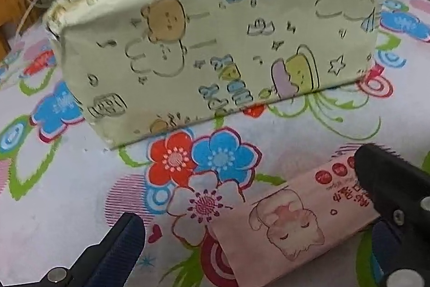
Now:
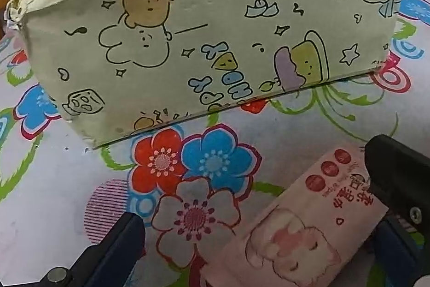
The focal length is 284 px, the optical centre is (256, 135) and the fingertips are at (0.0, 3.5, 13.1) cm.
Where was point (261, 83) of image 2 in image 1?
[260, 91]
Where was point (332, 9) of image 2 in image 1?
[320, 26]
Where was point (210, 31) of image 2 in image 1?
[218, 46]
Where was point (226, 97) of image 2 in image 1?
[231, 103]
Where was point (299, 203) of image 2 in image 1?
[294, 188]
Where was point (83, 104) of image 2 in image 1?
[107, 107]
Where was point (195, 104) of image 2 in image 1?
[204, 109]
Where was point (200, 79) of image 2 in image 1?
[209, 87]
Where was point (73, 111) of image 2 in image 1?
[97, 114]
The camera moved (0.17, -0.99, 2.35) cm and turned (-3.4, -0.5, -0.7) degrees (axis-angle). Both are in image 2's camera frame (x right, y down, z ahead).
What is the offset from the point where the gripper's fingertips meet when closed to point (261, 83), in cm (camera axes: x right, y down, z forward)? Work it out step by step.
Match in image 1: (260, 91)
Lens distortion: small
Without the rotation = (260, 91) rotated by (3.4, 0.5, 0.7) degrees = (263, 74)
Disparity in y = 74 − 83 = -9 px, too small to triangulate
Depth ≈ 14.9 cm
Right of the camera = (x − centre x) × depth ÷ focal length = (261 − 256) × 14.9 ÷ 284 = 0.3 cm
Down from the camera = (y − centre y) × depth ÷ focal length = (83 − 135) × 14.9 ÷ 284 = -2.7 cm
From the fingertips = (right, down, depth) − fingertips = (0.3, -2.7, 14.9) − (0.0, 3.5, 13.1) = (0.3, -6.2, 1.8) cm
Between the fingers? no
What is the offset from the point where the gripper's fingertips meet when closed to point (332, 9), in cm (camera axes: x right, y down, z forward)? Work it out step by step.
Match in image 1: (320, 26)
Lens distortion: too large to triangulate
Depth ≈ 12.5 cm
Right of the camera ≈ 3.7 cm
Down from the camera ≈ -6.1 cm
From the fingertips = (right, down, depth) − fingertips = (3.7, -6.1, 12.5) − (0.0, 3.5, 13.1) = (3.7, -9.6, -0.6) cm
Between the fingers? no
